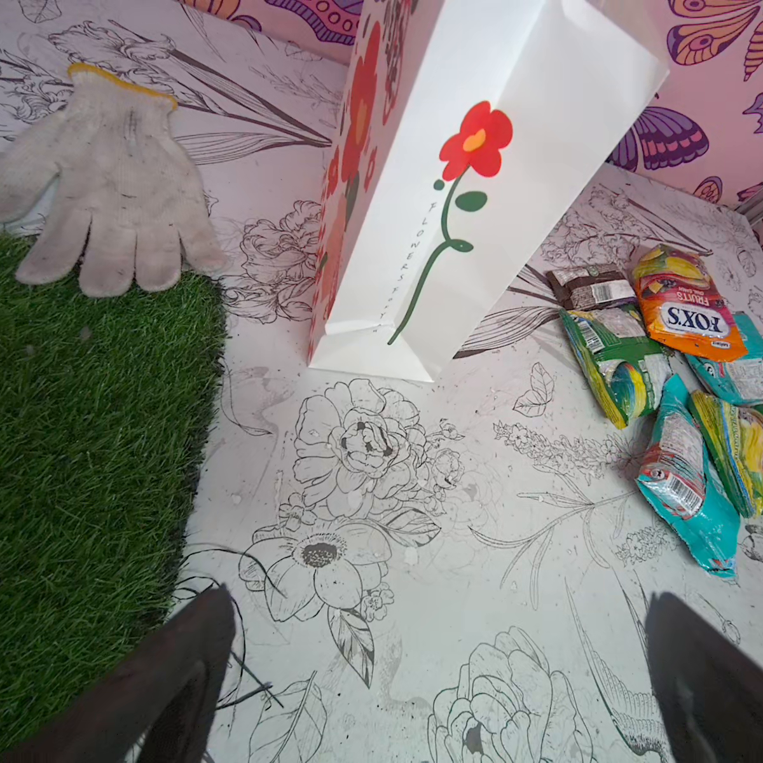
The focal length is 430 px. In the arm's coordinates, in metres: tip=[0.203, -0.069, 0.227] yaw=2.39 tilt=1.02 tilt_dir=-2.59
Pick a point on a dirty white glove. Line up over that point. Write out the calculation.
Dirty white glove: at (128, 202)
Spot straight below the gripper: (297, 625)
Offset right in the image ≈ -0.167 m
Offset up in the image ≈ 0.271 m
Image right, in the arm's axes = (cos(yaw), sin(yaw)) = (cos(2.39), sin(2.39)) = (-0.731, 0.683)
Image up, in the arm's axes = (-sin(yaw), cos(yaw)) = (-0.683, -0.731)
Move = offset right · image right + offset up · image up = -0.167 · (-0.731, 0.683) + 0.271 · (-0.683, -0.731) = (-0.063, -0.312) m
New position = tip + move = (0.203, -0.069) + (-0.063, -0.312) = (0.140, -0.381) m
Distance to move = √((-0.063)² + (-0.312)²) = 0.318 m
Lined up already (within 0.02 m)? 0.318 ≥ 0.02, so no
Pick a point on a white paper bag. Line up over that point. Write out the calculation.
White paper bag: at (496, 93)
Spot straight below the gripper: (297, 625)
Offset right in the image ≈ 0.028 m
Offset up in the image ≈ 0.190 m
Image right, in the arm's axes = (cos(yaw), sin(yaw)) = (cos(2.39), sin(2.39)) = (-0.731, 0.683)
Image up, in the arm's axes = (-sin(yaw), cos(yaw)) = (-0.683, -0.731)
Move = offset right · image right + offset up · image up = 0.028 · (-0.731, 0.683) + 0.190 · (-0.683, -0.731) = (-0.150, -0.120) m
New position = tip + move = (0.203, -0.069) + (-0.150, -0.120) = (0.053, -0.189) m
Distance to move = √((-0.150)² + (-0.120)²) = 0.192 m
Lined up already (within 0.02 m)? 0.192 ≥ 0.02, so no
